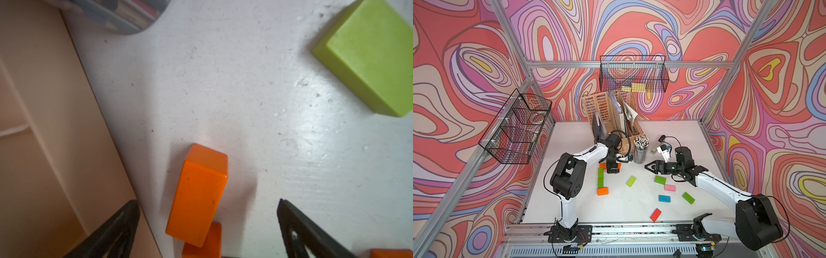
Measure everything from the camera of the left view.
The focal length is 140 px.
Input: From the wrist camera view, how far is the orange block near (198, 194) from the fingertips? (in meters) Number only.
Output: 0.011
